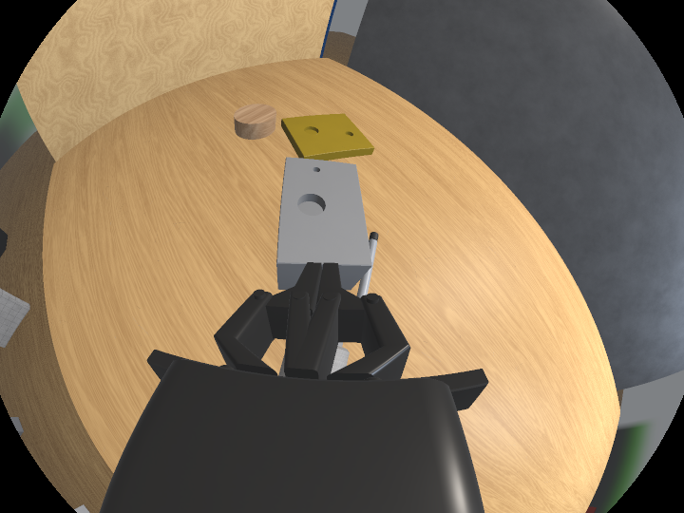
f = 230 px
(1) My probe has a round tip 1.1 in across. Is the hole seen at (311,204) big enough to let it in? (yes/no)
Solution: no
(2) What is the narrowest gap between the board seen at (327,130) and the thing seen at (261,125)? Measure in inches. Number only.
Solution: 0.3
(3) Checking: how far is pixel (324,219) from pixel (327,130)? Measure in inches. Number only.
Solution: 6.3
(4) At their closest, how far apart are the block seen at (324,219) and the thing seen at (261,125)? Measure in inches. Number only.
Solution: 3.7
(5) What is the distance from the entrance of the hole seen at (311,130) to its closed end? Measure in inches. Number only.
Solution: 0.2
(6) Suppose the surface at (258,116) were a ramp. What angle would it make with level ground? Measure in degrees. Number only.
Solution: 0
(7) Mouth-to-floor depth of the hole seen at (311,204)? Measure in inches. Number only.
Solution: 0.3
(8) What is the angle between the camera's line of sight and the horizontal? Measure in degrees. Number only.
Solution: 61
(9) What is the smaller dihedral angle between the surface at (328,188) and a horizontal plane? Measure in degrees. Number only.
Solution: 0
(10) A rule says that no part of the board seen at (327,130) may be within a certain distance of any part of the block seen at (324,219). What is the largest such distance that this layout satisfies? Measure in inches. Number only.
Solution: 1.8
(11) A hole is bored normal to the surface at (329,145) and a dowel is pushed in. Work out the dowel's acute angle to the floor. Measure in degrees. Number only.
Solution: 90
